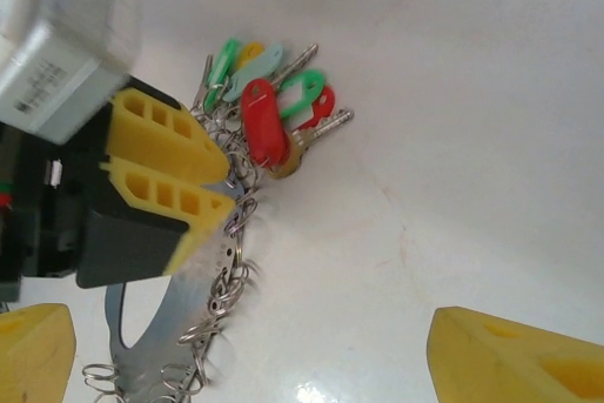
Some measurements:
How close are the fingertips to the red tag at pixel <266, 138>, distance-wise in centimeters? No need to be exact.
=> 14
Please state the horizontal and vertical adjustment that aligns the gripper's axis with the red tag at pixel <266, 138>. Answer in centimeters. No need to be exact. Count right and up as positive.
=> [1, -2]
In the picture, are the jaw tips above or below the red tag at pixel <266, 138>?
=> below
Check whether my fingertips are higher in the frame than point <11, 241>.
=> no
